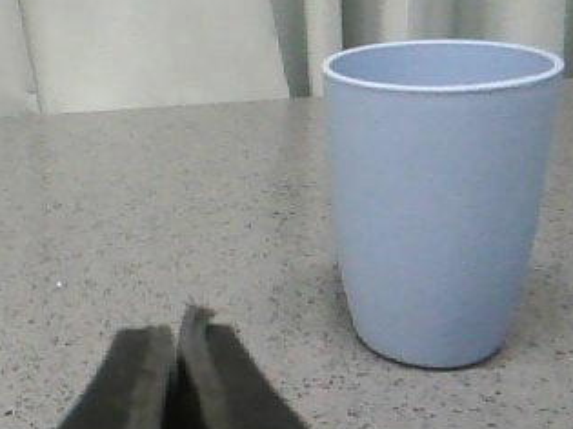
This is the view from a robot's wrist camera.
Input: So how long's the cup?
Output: 12.0 cm.
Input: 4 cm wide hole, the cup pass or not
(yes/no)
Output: No.
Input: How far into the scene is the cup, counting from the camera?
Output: 27.0 cm.
